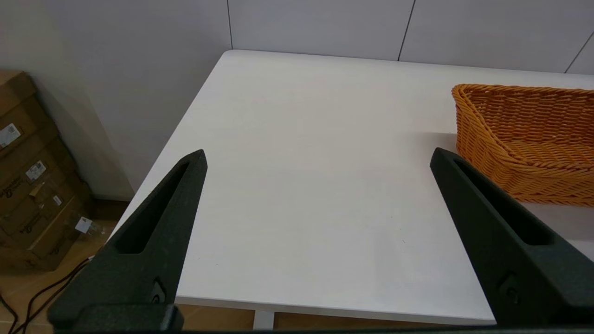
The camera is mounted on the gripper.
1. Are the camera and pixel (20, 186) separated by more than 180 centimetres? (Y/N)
N.
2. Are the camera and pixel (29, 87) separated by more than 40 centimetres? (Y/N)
Y.
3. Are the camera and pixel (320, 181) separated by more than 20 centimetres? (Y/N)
Y.
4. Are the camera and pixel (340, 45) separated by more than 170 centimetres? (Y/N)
N.
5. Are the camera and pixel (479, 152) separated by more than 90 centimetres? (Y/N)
N.
